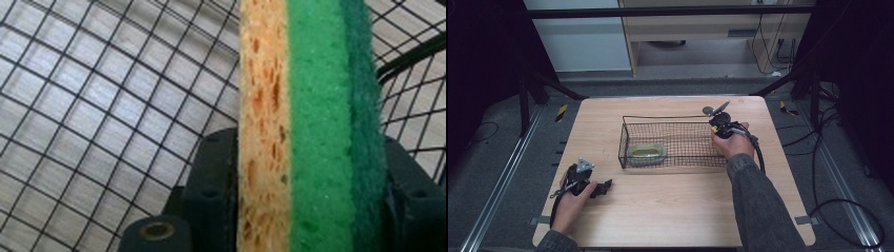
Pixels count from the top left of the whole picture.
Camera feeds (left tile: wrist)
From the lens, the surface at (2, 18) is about 17.7 centimeters away.
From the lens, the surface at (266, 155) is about 7.2 centimeters away.
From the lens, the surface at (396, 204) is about 7.4 centimeters away.
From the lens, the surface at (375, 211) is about 7.1 centimeters away.
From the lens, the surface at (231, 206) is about 7.7 centimeters away.
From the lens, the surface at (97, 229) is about 16.8 centimeters away.
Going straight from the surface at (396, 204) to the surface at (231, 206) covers 3.0 centimeters.
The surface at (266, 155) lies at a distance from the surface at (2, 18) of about 14.9 centimeters.
